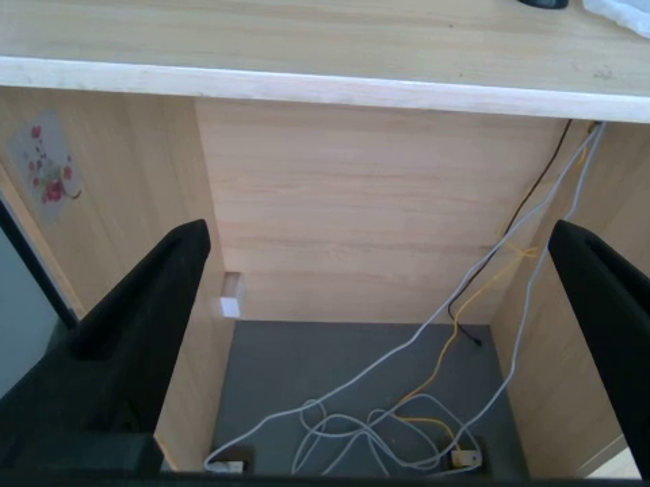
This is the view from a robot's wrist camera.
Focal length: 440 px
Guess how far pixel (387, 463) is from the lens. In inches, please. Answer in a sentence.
The depth of pixel (387, 463) is 39.8 in.
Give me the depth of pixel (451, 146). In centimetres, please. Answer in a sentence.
Along the camera's viewing axis, pixel (451, 146) is 83.9 cm out.
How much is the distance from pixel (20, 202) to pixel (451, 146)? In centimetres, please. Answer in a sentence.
The vector from pixel (20, 202) to pixel (451, 146) has a length of 68.4 cm.
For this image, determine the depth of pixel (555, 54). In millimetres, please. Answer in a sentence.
The distance from the camera to pixel (555, 54) is 301 mm.
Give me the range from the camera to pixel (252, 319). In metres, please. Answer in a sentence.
From where the picture was taken, pixel (252, 319) is about 1.229 m away.
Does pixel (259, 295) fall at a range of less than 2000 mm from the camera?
Yep
